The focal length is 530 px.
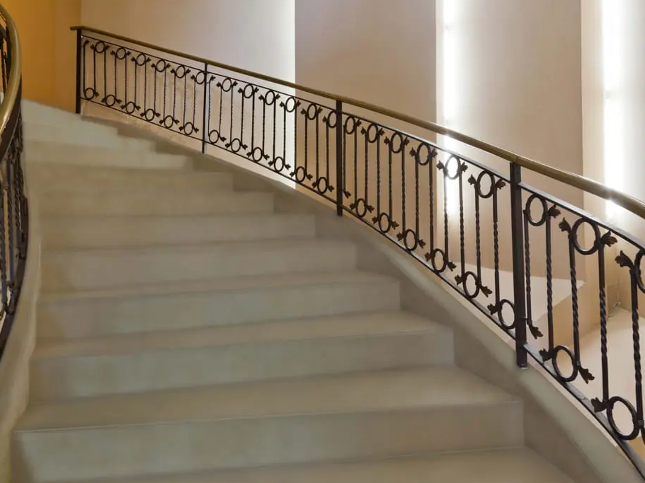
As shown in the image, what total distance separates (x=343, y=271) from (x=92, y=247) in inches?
58.4

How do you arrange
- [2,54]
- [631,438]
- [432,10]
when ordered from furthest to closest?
[432,10] > [2,54] > [631,438]

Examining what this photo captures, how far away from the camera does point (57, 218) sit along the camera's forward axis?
10.3 feet

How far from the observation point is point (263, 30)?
658cm

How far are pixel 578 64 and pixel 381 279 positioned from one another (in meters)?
2.87

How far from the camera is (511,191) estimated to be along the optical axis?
2.28m

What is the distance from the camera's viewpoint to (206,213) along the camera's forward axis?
3.62 metres

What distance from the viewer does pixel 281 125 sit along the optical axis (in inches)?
256

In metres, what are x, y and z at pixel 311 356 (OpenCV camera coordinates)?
(-0.05, 0.52, 2.38)

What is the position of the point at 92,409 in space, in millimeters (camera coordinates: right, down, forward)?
(-884, 647, 2002)

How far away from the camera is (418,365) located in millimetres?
2486

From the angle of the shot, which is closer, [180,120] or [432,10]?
[432,10]

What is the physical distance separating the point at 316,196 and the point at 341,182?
2.75m

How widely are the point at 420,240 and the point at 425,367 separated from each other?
848 mm

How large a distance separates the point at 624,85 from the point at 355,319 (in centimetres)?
355

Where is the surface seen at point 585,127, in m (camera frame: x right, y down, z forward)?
(2.16, -0.94, 4.45)

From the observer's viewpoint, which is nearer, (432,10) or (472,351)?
(472,351)

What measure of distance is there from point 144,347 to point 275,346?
22.4 inches

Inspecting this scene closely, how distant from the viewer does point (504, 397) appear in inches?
84.7

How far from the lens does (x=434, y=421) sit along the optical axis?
205 cm

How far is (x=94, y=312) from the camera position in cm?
246

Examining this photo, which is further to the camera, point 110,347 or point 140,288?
point 140,288

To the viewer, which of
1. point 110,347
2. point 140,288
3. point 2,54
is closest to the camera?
point 110,347
